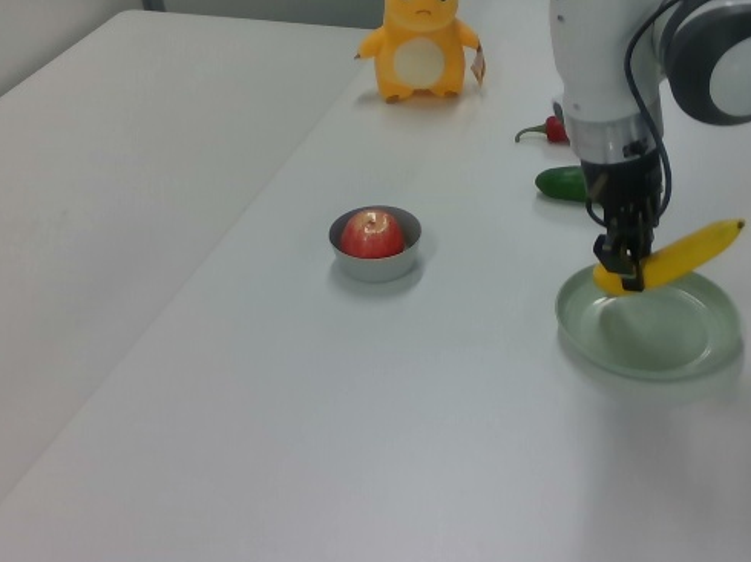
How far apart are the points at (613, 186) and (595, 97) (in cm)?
10.2
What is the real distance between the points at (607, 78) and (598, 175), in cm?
11.2
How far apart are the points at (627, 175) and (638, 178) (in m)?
0.012
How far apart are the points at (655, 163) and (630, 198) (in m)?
0.041
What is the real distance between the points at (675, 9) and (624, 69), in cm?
6.4
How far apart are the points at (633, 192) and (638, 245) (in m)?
0.074
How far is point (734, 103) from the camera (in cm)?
74.0
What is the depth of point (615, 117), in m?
0.847
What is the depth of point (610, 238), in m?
0.920
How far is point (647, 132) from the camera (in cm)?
86.0
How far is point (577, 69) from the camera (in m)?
0.826
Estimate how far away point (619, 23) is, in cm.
79.3
